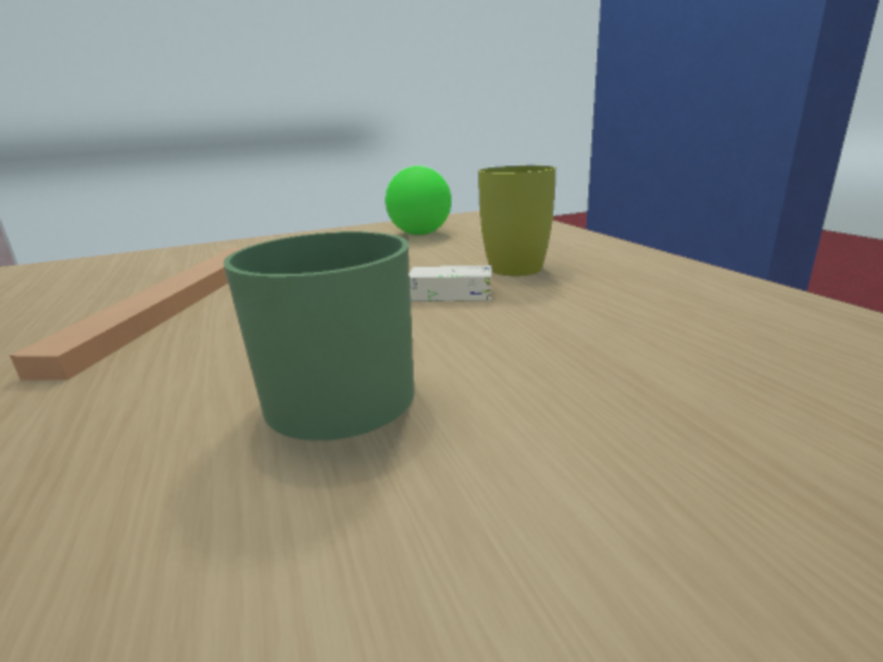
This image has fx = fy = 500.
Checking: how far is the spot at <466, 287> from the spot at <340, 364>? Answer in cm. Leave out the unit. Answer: 15.4
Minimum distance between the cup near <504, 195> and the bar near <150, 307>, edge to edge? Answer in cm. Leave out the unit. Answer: 19.2
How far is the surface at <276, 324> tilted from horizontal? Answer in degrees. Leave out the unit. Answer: 88
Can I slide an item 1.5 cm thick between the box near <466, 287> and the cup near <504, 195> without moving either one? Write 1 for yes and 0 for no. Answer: 1
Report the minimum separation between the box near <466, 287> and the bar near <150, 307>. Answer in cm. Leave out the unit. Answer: 14.8
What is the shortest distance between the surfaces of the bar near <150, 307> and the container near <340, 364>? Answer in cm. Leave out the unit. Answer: 10.7
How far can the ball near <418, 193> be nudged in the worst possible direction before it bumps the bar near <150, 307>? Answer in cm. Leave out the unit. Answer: 12.7
